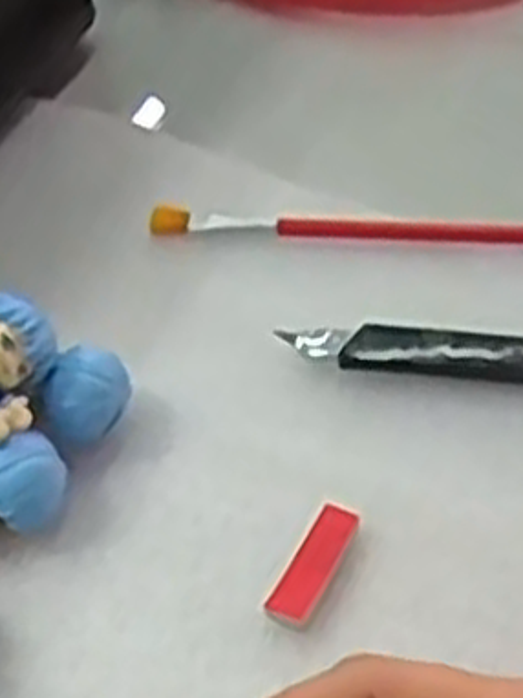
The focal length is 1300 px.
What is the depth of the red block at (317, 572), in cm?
36.6
